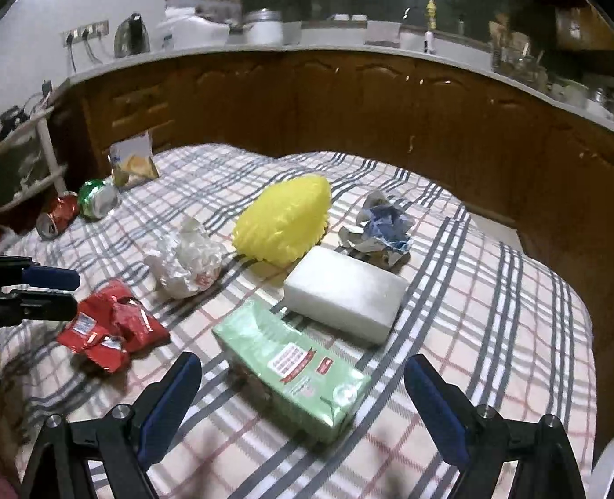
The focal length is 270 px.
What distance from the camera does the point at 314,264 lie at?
19.9 cm

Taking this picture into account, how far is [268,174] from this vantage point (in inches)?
15.44

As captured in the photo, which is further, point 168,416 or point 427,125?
point 427,125

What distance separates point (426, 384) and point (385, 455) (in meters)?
0.077

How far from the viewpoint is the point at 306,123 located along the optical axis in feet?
4.554

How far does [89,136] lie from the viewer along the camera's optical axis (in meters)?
0.529

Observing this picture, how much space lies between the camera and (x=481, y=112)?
0.960m

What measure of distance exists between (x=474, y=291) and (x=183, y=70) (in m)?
1.041

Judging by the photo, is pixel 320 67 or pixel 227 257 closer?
pixel 227 257

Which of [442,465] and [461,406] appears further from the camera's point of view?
[442,465]

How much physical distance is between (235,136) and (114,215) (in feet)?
2.984

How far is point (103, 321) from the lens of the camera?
0.157m

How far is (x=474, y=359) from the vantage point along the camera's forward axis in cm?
16.1

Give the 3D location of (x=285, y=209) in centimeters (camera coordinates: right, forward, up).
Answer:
(-1.6, 21.2, 3.1)

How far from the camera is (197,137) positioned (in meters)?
0.923

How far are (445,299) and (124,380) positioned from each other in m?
0.264

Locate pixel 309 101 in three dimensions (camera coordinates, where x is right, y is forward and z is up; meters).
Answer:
(0.018, 1.303, 0.799)

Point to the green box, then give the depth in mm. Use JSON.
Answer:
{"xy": [295, 369], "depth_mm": 121}
